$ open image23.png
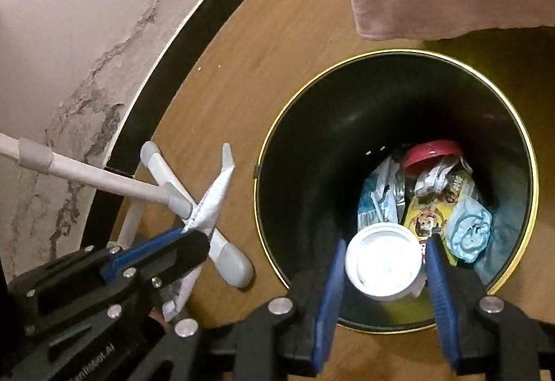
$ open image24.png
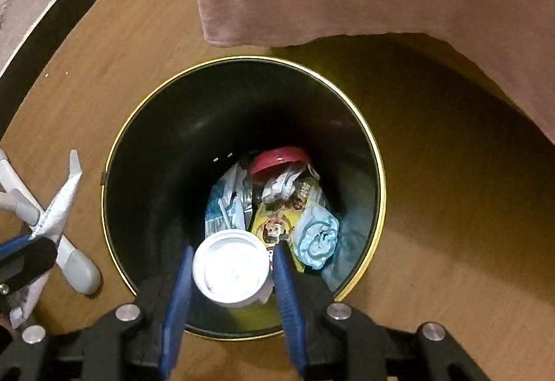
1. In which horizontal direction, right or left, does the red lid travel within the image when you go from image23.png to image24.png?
left
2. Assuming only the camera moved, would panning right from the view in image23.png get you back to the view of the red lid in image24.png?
yes
